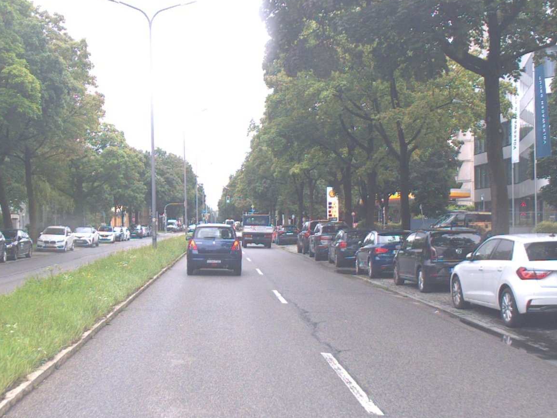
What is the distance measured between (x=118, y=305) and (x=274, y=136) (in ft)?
78.8

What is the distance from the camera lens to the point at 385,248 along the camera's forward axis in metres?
23.3

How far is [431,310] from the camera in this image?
1460 cm

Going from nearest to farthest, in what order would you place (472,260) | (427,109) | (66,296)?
(66,296)
(472,260)
(427,109)

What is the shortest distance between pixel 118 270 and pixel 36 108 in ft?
70.3

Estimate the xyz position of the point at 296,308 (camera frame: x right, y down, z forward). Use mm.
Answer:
(332, 1778, 14579)

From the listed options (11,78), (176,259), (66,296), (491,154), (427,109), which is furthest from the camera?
(11,78)

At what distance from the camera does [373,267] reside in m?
23.5

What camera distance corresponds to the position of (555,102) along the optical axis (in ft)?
156

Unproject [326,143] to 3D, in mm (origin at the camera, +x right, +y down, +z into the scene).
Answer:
(2416, -3120, 39158)

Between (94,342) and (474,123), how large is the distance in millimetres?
23027

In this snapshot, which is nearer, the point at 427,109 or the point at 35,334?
the point at 35,334

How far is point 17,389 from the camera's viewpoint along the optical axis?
664 centimetres

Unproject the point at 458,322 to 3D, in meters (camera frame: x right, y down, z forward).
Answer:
(3.01, 1.80, 13.13)

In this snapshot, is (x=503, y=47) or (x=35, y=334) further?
(x=503, y=47)

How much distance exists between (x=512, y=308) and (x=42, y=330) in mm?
7707

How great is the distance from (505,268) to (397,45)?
312 inches

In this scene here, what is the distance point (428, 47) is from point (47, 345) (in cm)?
1440

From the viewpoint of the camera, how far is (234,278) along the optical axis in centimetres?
2251

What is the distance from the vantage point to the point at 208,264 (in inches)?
882

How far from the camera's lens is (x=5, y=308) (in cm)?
1006

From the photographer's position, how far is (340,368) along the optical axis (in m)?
8.51

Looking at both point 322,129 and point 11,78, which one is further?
point 322,129
